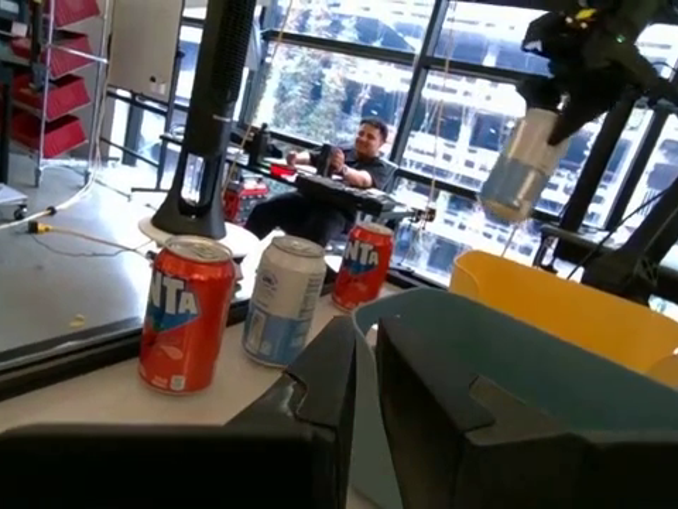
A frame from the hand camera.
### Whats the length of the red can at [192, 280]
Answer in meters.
Estimated 0.129 m.

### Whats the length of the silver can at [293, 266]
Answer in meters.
Estimated 0.128 m.

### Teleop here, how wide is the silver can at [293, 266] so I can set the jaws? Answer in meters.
roughly 0.063 m

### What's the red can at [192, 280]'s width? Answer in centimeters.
I'd put it at 6.3 cm.

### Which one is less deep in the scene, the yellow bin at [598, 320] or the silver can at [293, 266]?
The silver can, I think.

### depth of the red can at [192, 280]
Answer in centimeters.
35.1 cm.

